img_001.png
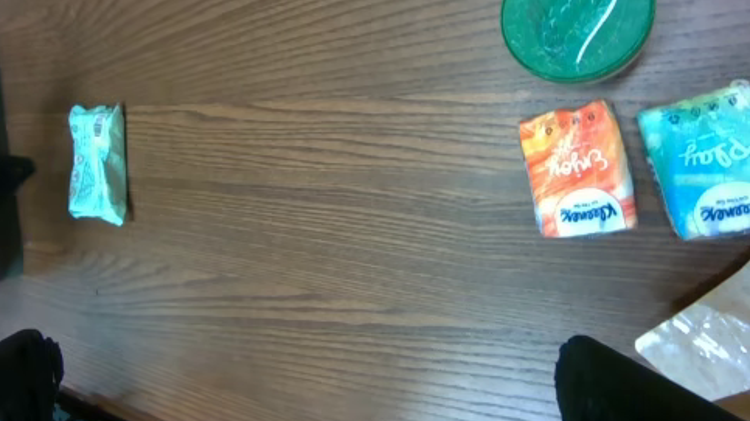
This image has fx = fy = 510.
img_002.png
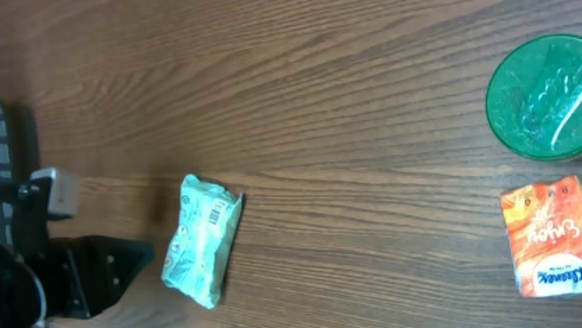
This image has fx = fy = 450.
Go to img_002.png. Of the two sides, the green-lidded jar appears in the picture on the right.
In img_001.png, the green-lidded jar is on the right.
